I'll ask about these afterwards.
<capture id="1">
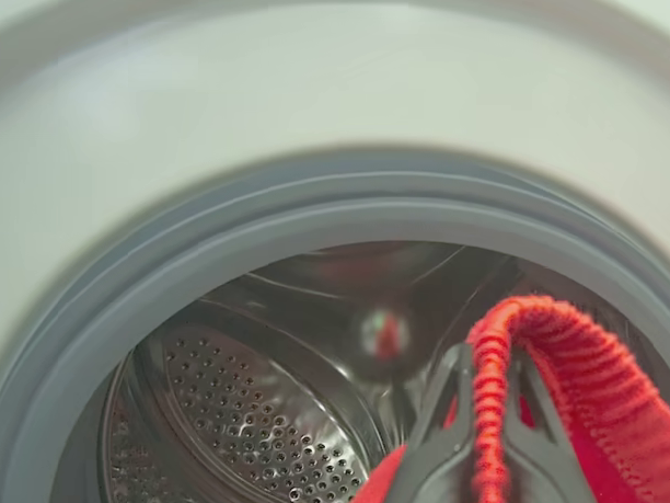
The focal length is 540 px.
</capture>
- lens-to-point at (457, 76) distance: 16.5 centimetres
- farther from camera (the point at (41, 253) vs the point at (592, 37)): the point at (41, 253)
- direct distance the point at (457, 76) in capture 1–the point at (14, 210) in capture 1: 13.4 centimetres
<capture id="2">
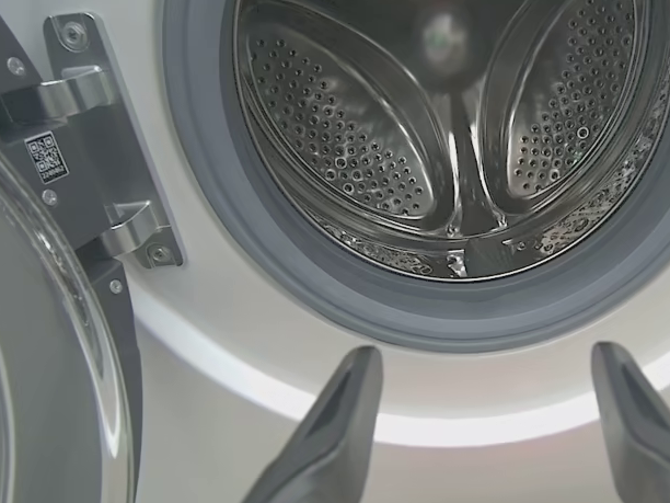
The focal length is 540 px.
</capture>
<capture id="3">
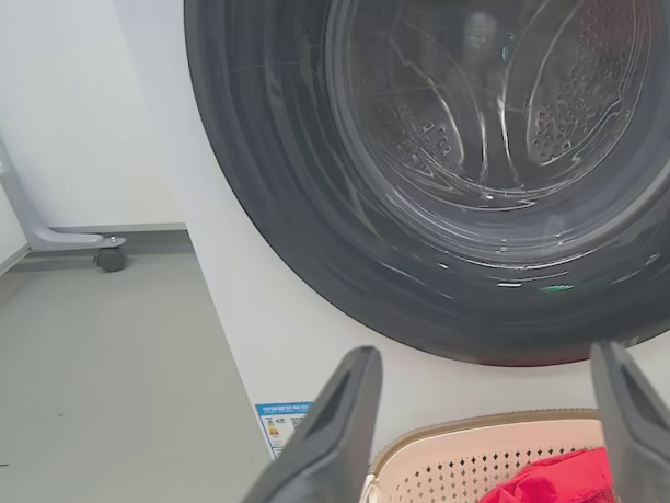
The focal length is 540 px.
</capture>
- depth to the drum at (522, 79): 43.7 centimetres
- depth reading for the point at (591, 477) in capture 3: 46.0 centimetres
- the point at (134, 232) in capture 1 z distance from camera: 18.1 centimetres
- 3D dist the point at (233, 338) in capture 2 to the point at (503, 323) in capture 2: 17.3 centimetres
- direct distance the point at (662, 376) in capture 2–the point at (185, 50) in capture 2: 35.2 centimetres
